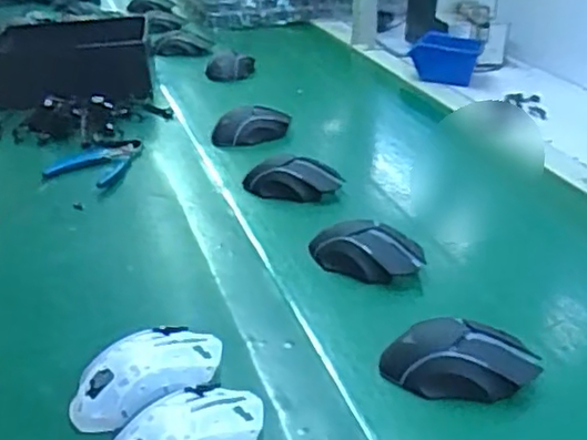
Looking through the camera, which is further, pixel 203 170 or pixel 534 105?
pixel 534 105

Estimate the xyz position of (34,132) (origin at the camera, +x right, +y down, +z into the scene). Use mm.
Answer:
(-347, -117, 1006)

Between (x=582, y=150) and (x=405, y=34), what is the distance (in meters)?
0.576

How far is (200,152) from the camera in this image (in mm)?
963

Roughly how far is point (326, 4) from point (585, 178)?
89.3 cm

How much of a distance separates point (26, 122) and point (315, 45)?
621 mm

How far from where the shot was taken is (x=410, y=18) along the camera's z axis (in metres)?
1.473

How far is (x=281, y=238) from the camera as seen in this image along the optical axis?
0.754 metres

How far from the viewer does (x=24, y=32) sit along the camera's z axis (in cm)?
119.2

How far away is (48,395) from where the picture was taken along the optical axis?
21.49 inches

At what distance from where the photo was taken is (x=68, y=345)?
0.595m

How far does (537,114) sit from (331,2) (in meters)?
0.655

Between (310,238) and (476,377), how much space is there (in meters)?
0.261

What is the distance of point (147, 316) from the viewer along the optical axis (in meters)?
0.628

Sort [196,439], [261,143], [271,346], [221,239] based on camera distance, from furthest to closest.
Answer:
[261,143], [221,239], [271,346], [196,439]

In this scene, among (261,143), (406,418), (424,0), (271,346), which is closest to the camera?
(406,418)

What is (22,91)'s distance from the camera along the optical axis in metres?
1.108

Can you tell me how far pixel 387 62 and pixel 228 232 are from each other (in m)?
0.717

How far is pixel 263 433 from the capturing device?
0.499 meters

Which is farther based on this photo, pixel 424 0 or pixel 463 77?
pixel 424 0

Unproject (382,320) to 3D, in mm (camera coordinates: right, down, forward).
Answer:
(76, 87, 615)

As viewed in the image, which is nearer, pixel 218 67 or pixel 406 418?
pixel 406 418

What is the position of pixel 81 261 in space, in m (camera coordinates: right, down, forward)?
(-0.205, 0.040, 0.716)
